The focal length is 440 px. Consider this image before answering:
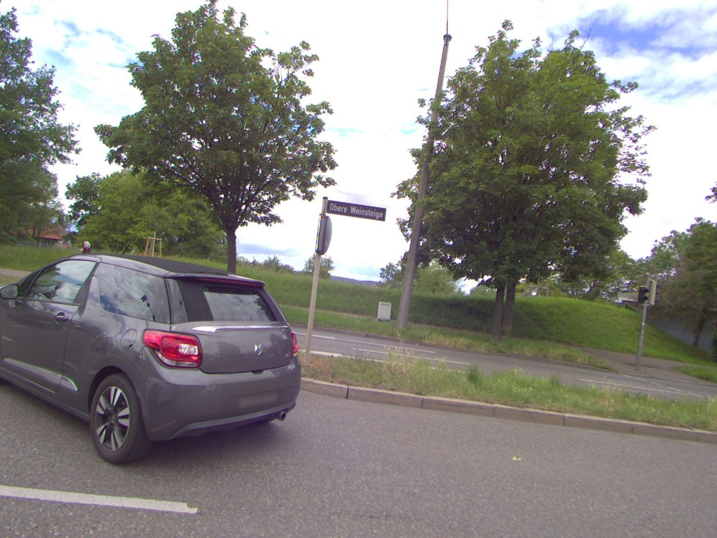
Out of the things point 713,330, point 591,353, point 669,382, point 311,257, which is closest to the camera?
point 669,382

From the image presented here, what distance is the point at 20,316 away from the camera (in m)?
4.04

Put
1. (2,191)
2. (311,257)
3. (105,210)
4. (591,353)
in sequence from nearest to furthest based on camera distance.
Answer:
(591,353)
(2,191)
(105,210)
(311,257)

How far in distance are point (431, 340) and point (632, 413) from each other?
29.0 ft

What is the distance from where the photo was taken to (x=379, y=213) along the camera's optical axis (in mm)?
6987

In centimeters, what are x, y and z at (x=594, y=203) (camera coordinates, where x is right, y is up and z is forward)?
(670, 178, 1276)

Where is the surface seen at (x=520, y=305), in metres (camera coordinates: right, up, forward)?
(9.47, -2.10, 26.03)

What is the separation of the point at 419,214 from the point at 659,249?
6272cm

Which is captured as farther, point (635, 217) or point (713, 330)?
point (713, 330)

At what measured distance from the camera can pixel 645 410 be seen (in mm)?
6942

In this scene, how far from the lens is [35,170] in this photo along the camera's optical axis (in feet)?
74.7

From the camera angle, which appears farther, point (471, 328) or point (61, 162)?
point (61, 162)

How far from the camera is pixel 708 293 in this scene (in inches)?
820

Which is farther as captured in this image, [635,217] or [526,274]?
[635,217]

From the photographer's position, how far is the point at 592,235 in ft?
63.3

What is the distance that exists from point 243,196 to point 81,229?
4734 centimetres

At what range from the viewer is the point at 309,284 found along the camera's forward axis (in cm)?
2329

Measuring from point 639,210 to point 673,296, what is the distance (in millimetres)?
8946

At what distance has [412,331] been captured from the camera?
52.7ft

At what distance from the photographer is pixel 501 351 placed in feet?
50.7

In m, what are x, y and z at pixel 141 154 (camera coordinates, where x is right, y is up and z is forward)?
(-6.72, 3.42, 13.61)

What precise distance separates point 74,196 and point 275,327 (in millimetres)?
66789

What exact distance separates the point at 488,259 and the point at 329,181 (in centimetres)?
620
